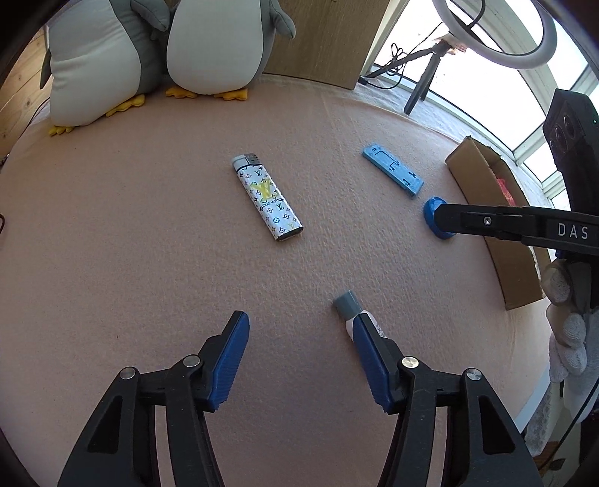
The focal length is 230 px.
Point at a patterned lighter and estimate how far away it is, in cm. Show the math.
Position in the image: (267, 197)
Edge pixels: (253, 204), (278, 188)
Apparent size = √((278 - 253)² + (204 - 188)²) = 30 px
Real size ≈ 2.2 cm
Distance = focal length × real size / apparent size = 230 × 2.2 / 30 = 16.9 cm
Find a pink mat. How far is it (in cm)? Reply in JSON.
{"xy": [150, 244], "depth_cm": 13.5}
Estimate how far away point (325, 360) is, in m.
0.14
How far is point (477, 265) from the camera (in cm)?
22.3
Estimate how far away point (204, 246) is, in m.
0.15
